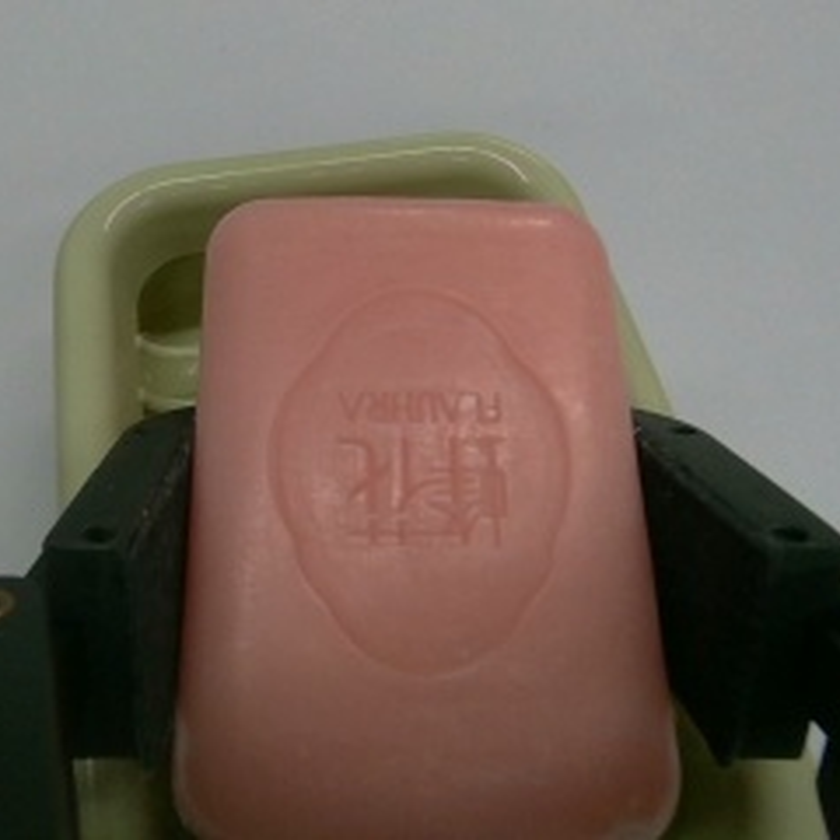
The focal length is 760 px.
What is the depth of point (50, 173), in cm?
16.1
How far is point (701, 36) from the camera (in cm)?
18.5
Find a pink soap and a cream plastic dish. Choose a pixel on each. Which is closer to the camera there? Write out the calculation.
Pink soap: at (425, 698), depth: about 7.3 cm
Cream plastic dish: at (127, 306), depth: about 11.7 cm
Compare the depths: 7.3 < 11.7
Closer to the camera: pink soap
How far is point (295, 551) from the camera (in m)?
0.078
